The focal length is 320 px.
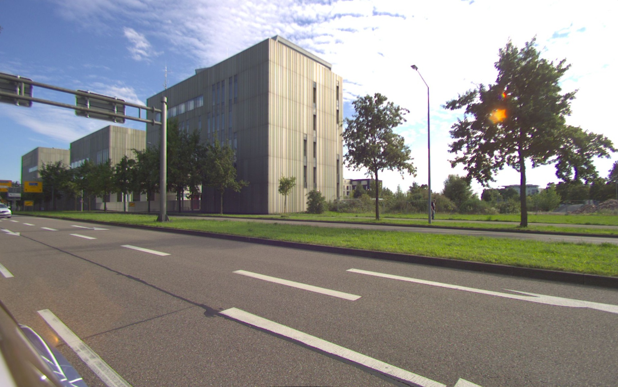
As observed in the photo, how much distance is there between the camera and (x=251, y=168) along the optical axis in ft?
149

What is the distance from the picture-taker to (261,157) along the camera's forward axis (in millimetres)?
44077

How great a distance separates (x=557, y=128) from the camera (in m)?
15.7

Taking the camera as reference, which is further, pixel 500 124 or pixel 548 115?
pixel 500 124

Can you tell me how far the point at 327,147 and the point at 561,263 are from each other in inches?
1906

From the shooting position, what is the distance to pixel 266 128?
143 ft

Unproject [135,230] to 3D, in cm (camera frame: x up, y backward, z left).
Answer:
(-188, -1659, 872)

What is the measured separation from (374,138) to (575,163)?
1214 cm

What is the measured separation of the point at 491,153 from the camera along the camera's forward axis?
1979cm

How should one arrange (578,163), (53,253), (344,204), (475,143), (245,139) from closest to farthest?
(53,253) → (578,163) → (475,143) → (245,139) → (344,204)

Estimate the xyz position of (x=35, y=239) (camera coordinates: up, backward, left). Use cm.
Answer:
(-183, -1281, 1071)

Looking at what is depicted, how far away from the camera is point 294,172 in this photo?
155ft

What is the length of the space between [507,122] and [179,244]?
17.3 m

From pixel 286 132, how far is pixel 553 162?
1299 inches

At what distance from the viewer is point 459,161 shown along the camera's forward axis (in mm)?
21896

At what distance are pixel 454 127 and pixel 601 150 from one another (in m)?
7.71

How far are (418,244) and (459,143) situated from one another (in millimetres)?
15318

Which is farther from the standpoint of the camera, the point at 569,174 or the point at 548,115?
the point at 569,174

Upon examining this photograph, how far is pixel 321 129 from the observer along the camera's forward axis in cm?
5236

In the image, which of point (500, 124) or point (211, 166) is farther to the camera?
point (211, 166)

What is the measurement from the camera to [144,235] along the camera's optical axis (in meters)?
13.8

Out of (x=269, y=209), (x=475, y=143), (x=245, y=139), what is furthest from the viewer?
(x=245, y=139)

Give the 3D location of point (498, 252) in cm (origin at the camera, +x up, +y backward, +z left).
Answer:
(-129, -716, -433)
